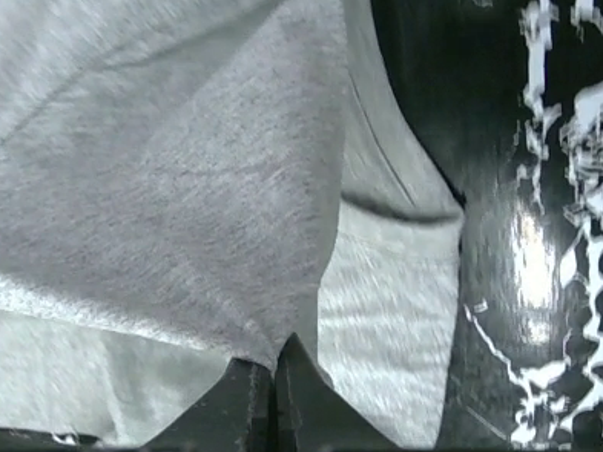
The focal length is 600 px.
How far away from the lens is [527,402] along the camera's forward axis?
0.28 m

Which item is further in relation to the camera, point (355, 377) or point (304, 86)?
point (355, 377)

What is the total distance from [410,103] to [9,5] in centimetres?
20.0

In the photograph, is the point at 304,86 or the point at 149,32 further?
the point at 149,32

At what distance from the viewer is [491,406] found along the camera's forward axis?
28.7cm

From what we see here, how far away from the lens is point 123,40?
27.2 centimetres

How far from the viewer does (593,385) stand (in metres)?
0.27

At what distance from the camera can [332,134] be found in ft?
0.67

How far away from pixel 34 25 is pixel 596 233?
0.27 meters

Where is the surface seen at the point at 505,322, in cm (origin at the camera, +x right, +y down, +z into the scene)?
(9.2, 4.4, 27.0)

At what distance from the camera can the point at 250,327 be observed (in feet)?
0.47

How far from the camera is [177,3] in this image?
262 millimetres

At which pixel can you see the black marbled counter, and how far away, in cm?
[520, 74], 23.6 cm

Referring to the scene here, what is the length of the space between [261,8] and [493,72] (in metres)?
0.10

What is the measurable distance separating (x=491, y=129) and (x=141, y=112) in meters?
0.14

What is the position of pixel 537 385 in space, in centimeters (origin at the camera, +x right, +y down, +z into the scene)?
(10.9, 7.4, 27.6)

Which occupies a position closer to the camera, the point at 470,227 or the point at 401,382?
the point at 470,227

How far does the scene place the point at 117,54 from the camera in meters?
0.27
